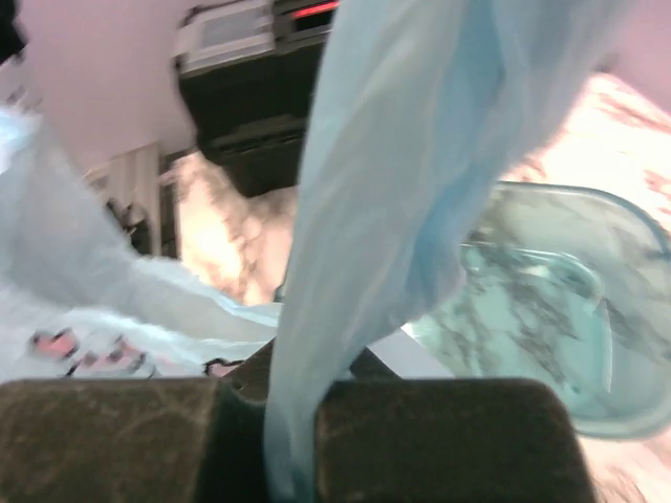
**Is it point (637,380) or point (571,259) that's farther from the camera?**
point (571,259)

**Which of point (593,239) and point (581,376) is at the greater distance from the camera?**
point (593,239)

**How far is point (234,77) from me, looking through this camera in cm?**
46.7

